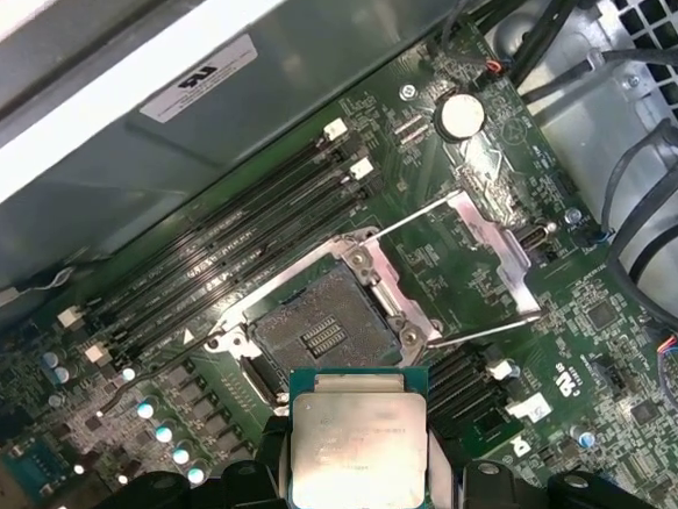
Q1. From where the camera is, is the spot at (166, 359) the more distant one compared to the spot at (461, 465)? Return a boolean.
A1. True

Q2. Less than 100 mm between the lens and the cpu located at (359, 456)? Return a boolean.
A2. False

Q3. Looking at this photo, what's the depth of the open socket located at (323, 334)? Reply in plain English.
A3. About 228 mm.

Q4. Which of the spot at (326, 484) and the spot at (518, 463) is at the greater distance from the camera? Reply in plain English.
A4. The spot at (518, 463), by depth.

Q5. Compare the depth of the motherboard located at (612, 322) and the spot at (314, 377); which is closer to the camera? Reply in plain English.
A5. The spot at (314, 377), by the look of it.

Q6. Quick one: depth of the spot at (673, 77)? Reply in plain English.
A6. It's roughly 219 mm from the lens.

